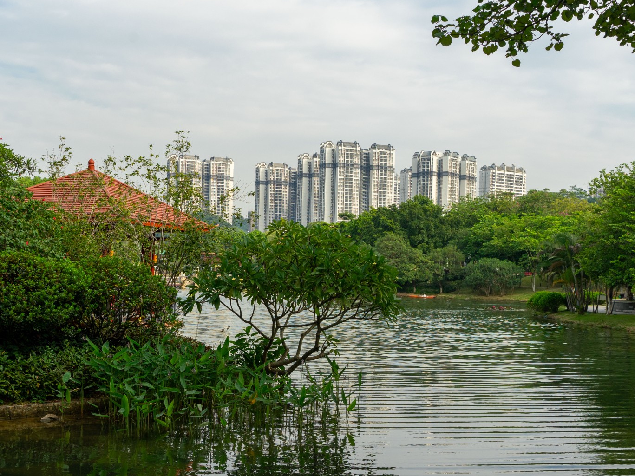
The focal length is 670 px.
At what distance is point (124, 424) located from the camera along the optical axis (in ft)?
31.5

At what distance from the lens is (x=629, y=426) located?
33.6ft

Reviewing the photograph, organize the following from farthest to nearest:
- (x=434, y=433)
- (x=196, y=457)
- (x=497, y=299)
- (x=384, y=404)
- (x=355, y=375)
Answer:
(x=497, y=299), (x=355, y=375), (x=384, y=404), (x=434, y=433), (x=196, y=457)

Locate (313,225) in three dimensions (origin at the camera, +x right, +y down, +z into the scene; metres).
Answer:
(-0.06, -0.20, 10.61)

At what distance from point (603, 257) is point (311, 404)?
3001 cm

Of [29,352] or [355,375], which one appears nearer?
[29,352]

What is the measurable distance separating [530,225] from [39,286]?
7449 centimetres

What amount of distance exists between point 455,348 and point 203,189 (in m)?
10.6

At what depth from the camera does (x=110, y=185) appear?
17679 mm

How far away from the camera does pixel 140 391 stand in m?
9.52

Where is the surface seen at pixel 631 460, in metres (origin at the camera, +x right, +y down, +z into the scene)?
(3.90, 2.77, 8.20)

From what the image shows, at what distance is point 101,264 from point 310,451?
4.76 m

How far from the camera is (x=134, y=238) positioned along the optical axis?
17.1m

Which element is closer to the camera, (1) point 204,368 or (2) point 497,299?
(1) point 204,368

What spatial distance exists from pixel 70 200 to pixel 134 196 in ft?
5.57

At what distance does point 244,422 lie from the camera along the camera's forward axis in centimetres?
1006

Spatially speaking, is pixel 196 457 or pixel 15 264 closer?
pixel 196 457

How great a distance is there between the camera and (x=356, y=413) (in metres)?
11.1

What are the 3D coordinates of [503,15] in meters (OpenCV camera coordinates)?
(2.11, -2.51, 7.57)

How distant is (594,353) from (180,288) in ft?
46.3

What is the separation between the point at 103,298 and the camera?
10.6m

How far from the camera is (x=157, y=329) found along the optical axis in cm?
1168

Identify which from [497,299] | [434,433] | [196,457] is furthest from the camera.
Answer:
[497,299]
